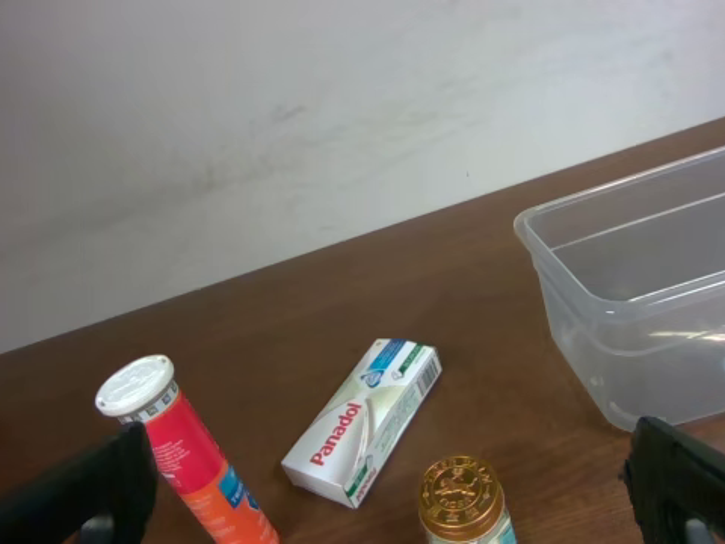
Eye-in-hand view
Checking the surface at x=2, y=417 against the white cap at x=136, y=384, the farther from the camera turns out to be the surface at x=2, y=417.
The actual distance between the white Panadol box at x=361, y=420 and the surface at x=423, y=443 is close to 4.4 cm.
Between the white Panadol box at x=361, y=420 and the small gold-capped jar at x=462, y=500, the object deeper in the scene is the white Panadol box.
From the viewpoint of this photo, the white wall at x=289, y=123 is 56.1 cm away.
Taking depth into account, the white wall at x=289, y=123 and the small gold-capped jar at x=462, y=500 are 46.0 cm apart.
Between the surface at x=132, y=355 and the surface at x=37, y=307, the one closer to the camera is the surface at x=132, y=355.
